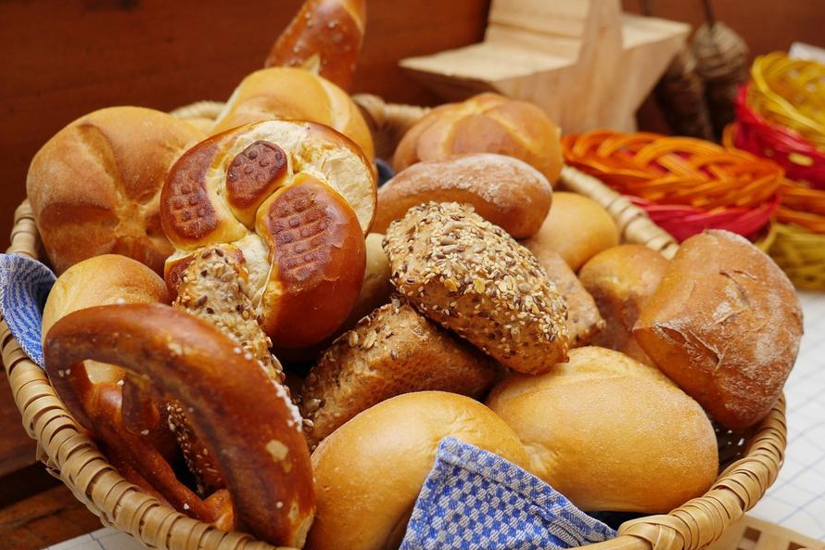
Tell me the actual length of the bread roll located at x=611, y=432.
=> About 12.5 cm.
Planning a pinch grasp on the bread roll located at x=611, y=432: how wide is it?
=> About 8.1 cm.
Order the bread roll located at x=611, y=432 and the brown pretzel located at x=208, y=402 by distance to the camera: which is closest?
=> The brown pretzel.
